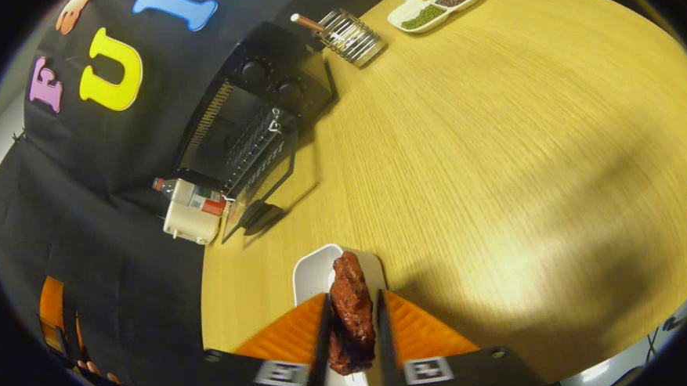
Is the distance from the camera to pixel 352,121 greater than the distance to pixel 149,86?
No
